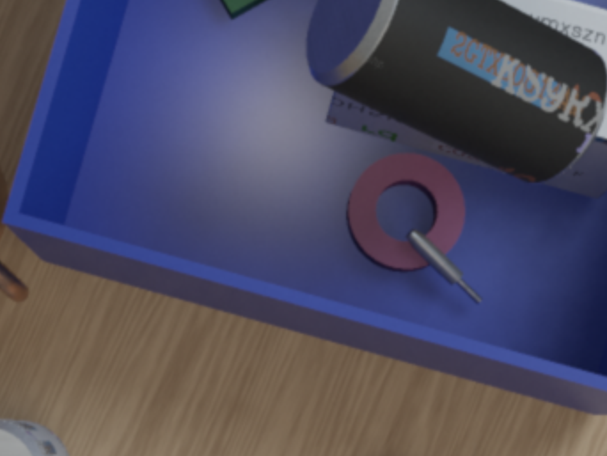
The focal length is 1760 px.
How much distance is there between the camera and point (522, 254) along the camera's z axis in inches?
36.35

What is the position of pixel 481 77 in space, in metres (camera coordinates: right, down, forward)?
(0.074, -0.063, 0.738)

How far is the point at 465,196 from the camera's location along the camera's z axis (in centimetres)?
92.5

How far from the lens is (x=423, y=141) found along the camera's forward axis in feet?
2.97

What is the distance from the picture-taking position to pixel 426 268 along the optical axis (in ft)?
3.02

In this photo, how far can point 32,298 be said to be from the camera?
912 mm

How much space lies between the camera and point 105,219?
36.05 inches

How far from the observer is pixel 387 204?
923mm

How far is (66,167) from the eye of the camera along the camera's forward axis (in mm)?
862

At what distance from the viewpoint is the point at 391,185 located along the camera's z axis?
0.91m

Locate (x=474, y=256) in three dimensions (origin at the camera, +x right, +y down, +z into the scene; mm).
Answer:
(90, 15, 922)
